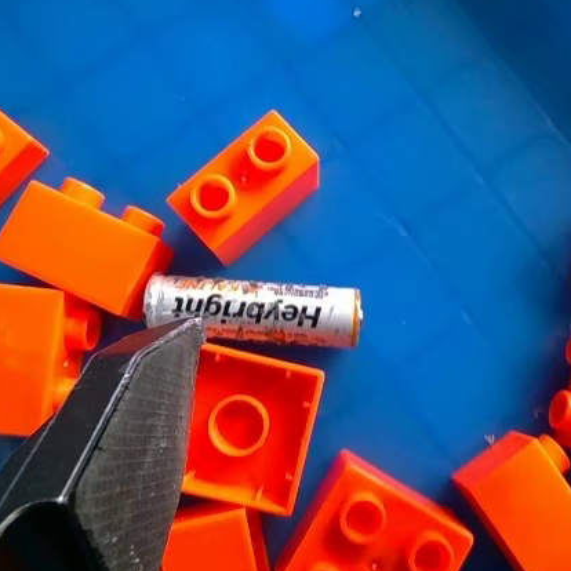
**How long is the battery @ x=250, y=312, as best you can tell?**
0.046 meters.

**I'd like to know the width of the battery @ x=250, y=312.**
About 0.013 meters, judging by the image.

**The battery @ x=250, y=312 is how far from the camera?**
Somewhere near 0.114 meters.

